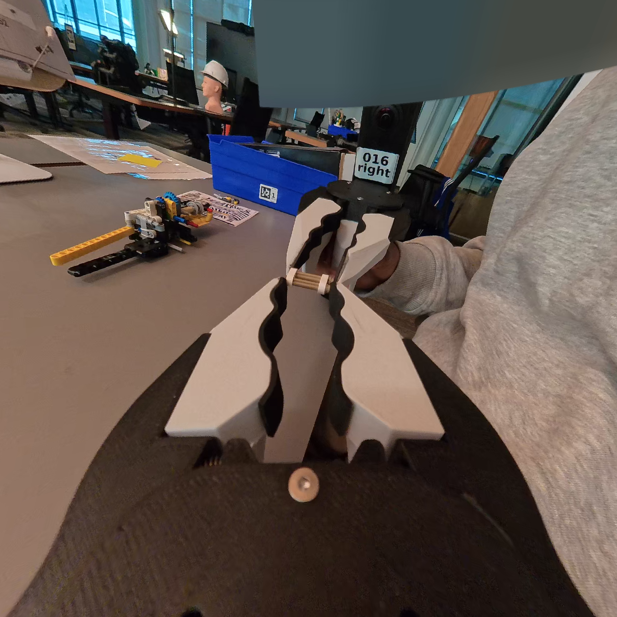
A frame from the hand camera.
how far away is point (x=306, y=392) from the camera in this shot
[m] About 0.215 meters
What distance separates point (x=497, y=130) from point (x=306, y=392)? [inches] About 237.6 inches
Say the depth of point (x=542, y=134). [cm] About 20.3 centimeters
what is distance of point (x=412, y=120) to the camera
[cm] About 20.6 centimeters
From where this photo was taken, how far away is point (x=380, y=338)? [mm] About 94 millimeters
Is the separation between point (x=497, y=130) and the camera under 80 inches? Nope
